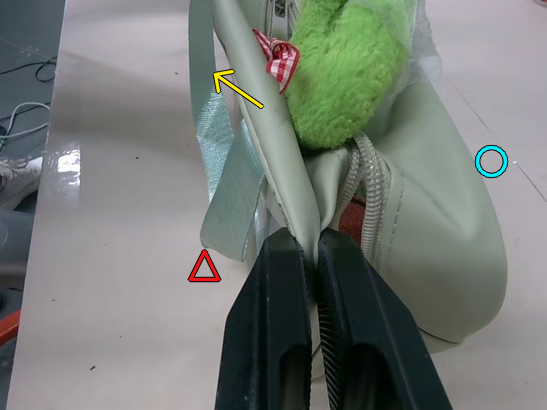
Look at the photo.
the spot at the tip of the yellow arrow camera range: 180 mm
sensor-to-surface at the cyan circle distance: 306 mm
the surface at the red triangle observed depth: 235 mm
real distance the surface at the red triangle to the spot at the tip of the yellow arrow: 120 mm
